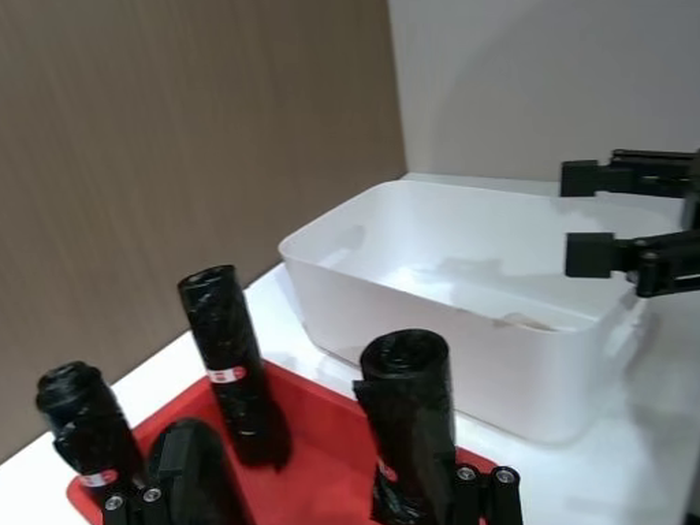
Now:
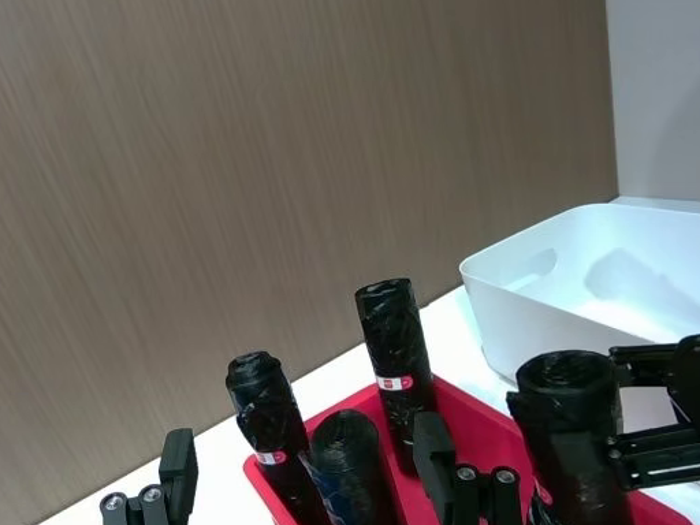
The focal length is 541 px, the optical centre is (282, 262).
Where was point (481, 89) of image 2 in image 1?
[287, 70]
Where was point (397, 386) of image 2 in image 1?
[229, 377]
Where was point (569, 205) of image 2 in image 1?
[369, 183]
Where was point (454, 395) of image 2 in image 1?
[287, 379]
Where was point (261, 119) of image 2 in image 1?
[55, 94]
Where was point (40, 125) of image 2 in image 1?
out of view
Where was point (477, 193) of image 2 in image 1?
[289, 173]
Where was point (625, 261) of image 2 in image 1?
[422, 233]
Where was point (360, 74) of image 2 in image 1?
[165, 48]
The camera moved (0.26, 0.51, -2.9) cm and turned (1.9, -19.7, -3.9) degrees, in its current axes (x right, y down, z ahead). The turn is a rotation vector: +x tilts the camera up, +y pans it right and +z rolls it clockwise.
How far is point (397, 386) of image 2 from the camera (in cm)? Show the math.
Same point in image 1: (229, 377)
Lens distortion: small
Without the rotation = (229, 377) rotated by (-1.9, 19.7, 3.9) degrees = (409, 402)
Parallax in y = 402 − 386 = 16 px
Pixels from centre = 402 − 262 = 140 px
Depth = (focal length × move down − pixels from centre × move ahead) / parallax = (541 × 0.51 − 140 × (-2.9)) / 16 = (275.91 − (-406)) / 16 = 681.91 / 16 = 42.6 cm
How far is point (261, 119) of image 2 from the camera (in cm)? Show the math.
Same point in image 1: (55, 94)
Lens distortion: small
Without the rotation = (55, 94) rotated by (-1.9, 19.7, 3.9) degrees = (264, 117)
Parallax in x = 264 − 261 = 3 px, too small to triangulate
Depth ≈ 56.4 cm
